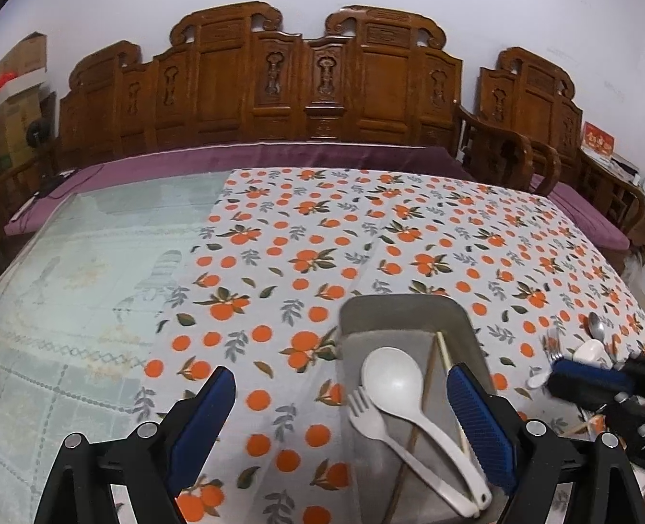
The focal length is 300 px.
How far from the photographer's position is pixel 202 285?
0.346m

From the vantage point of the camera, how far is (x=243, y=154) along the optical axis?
1028 millimetres

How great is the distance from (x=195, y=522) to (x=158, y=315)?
23.5 centimetres

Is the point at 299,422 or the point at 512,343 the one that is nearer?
the point at 299,422

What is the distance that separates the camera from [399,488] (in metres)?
0.173

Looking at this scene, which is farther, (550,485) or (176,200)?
(176,200)

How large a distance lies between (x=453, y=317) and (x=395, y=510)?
186 mm

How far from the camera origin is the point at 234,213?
1.572 feet

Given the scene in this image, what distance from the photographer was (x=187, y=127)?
3.739 feet

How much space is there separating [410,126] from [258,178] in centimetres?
86.4

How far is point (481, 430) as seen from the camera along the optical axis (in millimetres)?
74

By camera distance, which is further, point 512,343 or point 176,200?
point 176,200

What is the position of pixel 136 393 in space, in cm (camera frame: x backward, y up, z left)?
(-23.3, -12.6, 19.0)

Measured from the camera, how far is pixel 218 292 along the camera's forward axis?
0.337m

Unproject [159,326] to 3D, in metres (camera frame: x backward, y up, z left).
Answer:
(-0.292, -0.068, 0.186)

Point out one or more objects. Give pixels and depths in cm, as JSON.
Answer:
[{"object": "metal tray", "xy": [356, 308], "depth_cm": 26.9}, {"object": "white spoon", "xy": [392, 379], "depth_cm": 23.0}]

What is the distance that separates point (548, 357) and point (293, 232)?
0.391 metres

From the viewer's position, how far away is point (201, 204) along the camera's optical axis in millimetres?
509
